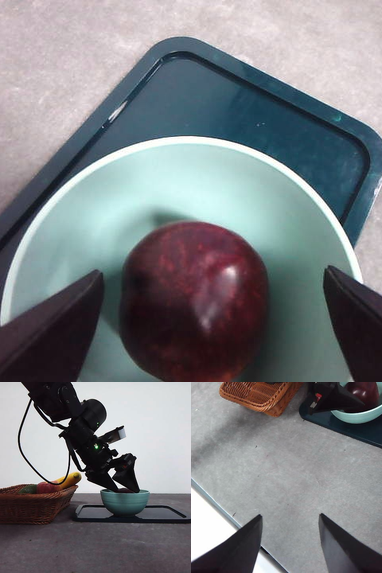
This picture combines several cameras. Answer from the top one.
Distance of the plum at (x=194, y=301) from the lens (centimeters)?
about 12.3 cm
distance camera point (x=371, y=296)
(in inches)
about 3.7 in
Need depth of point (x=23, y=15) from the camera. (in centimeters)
about 25.7 cm
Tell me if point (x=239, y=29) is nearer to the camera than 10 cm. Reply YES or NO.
NO
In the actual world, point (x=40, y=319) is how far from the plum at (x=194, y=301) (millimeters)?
about 50 mm
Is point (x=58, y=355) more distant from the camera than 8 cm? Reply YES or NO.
YES
